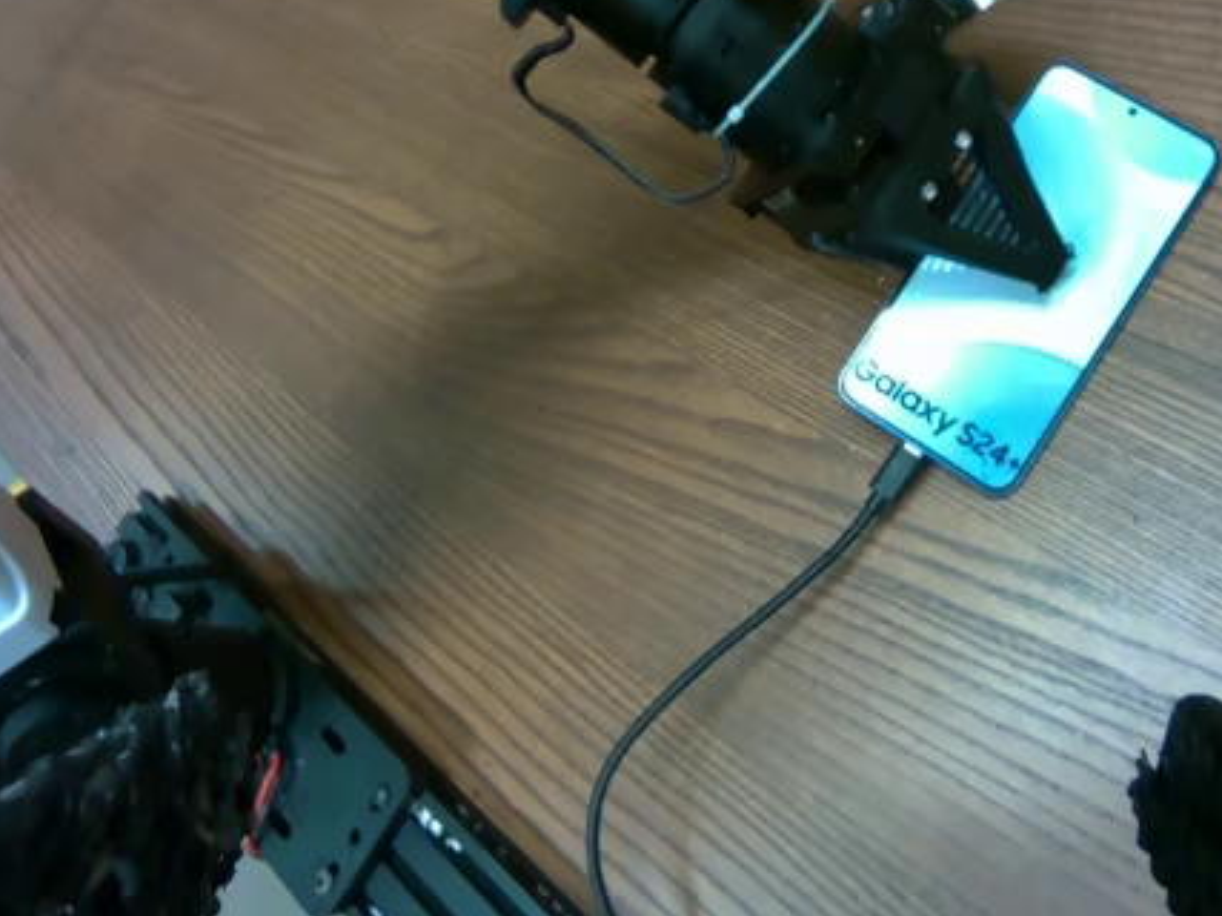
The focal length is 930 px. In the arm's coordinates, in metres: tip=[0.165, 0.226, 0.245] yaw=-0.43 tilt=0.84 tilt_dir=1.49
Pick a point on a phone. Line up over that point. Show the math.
Phone: at (971, 362)
Where the gripper would land: (984, 738)
Error right in the image ≈ 0.008 m
Error up in the image ≈ 0.136 m
Image right, in the arm's axes = (cos(yaw), sin(yaw)) = (cos(-0.43), sin(-0.43)) = (0.909, -0.417)
Image up, in the arm's axes = (-sin(yaw), cos(yaw)) = (0.417, 0.909)
Move = error right × image right + error up × image up = 0.008 × (0.909, -0.417) + 0.136 × (0.417, 0.909) = (0.064, 0.120) m
Goal = tip + move = (0.165, 0.226) + (0.064, 0.120) = (0.229, 0.346) m
Distance to move = √(0.064² + 0.120²) = 0.136 m
Lined up before the move (within 0.02 m)? 0.136 ≥ 0.02, so no
